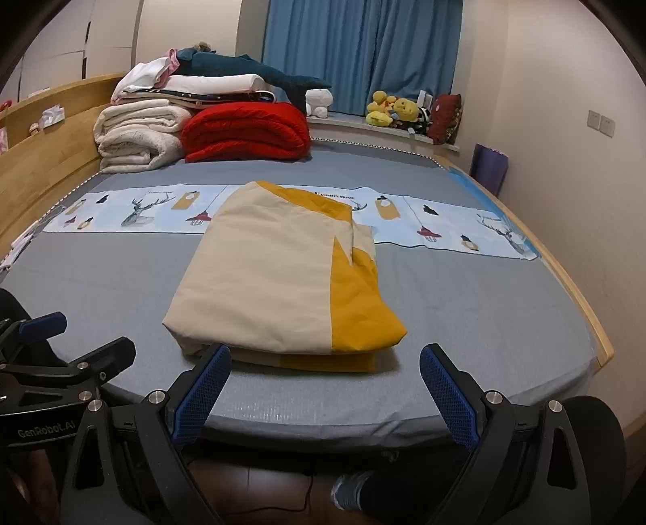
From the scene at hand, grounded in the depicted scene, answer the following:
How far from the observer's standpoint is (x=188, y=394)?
7.4cm

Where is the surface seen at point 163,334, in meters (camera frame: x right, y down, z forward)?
(-0.242, 0.093, 0.312)

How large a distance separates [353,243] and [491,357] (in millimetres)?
320

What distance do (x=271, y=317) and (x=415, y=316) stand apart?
0.794 feet

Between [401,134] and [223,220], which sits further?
[401,134]

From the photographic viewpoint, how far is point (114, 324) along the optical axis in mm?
301

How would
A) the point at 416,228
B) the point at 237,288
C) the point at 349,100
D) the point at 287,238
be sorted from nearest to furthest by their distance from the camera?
the point at 237,288
the point at 287,238
the point at 416,228
the point at 349,100

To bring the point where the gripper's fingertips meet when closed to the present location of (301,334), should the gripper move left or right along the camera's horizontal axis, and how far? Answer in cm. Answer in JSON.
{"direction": "left", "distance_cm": 2.5}

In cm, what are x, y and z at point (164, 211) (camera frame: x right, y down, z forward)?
(-45.5, -17.7, 58.8)

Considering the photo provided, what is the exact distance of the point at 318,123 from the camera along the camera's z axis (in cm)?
128.9

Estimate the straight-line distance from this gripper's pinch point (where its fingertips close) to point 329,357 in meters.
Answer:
0.181

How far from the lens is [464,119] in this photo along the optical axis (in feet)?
3.789

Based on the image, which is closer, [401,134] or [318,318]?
[318,318]

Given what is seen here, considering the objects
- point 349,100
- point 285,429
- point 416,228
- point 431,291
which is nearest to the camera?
point 285,429

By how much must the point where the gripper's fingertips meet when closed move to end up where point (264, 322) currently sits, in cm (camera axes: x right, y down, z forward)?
(-6.7, 1.8, 13.9)

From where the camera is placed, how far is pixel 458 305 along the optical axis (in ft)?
1.368

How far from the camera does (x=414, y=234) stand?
1.963 ft

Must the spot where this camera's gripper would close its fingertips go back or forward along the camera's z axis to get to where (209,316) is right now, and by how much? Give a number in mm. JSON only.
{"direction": "forward", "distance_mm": 134}

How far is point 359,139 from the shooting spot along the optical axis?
1.340 meters

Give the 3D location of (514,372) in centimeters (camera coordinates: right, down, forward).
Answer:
(32.3, 16.8, 30.1)

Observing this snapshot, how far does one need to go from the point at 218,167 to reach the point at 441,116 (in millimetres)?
1322

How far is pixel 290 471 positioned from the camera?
0.446 meters

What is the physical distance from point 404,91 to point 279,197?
199.2 centimetres

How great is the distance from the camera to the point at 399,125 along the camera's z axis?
1.341 metres

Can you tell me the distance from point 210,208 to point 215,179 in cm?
23.3

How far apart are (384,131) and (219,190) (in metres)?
1.085

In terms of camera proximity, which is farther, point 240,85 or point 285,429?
point 240,85
